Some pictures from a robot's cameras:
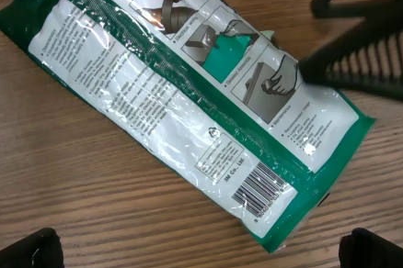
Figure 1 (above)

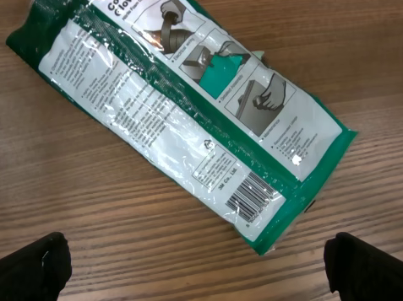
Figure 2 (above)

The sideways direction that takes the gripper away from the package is right.
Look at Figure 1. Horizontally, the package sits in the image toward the left.
